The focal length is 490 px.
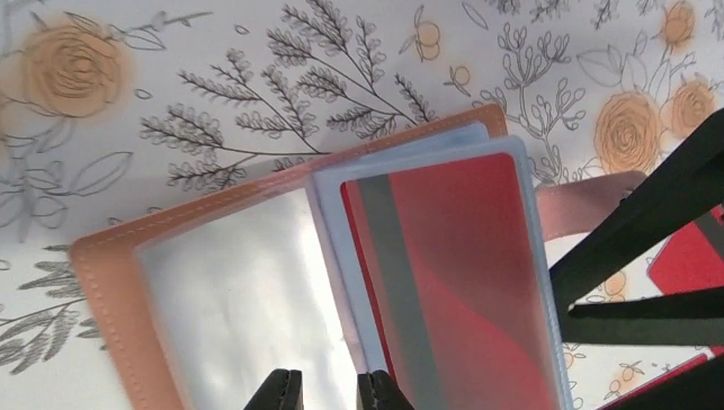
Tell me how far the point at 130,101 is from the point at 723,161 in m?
0.161

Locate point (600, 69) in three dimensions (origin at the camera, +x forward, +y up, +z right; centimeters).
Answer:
(21.6, 5.7, 10.1)

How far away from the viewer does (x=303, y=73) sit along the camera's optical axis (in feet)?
0.542

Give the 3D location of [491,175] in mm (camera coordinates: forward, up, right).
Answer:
(132, 8, 34)

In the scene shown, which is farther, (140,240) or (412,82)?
(412,82)

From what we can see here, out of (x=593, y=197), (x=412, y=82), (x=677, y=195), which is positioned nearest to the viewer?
(x=677, y=195)

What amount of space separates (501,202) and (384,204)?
0.123 feet

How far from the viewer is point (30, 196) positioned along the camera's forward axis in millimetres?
135

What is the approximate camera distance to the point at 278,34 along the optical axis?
16.1 centimetres

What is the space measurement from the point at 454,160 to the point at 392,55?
2.33 inches

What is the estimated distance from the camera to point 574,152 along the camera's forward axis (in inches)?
8.42

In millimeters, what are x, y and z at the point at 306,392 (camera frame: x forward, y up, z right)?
(173, -68, -20)

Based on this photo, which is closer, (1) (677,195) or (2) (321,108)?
(1) (677,195)

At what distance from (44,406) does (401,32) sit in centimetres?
17.1

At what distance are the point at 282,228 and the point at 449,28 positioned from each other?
9.7 cm

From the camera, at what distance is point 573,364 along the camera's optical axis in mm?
223

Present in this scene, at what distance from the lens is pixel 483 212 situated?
5.33 inches

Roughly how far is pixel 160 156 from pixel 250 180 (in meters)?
0.030

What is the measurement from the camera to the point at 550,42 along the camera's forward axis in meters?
0.204

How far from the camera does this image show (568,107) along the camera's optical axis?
210mm

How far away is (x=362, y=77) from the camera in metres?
0.174

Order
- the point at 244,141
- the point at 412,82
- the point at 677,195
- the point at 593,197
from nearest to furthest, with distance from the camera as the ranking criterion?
the point at 677,195, the point at 244,141, the point at 412,82, the point at 593,197

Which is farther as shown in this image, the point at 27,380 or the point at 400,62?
the point at 400,62
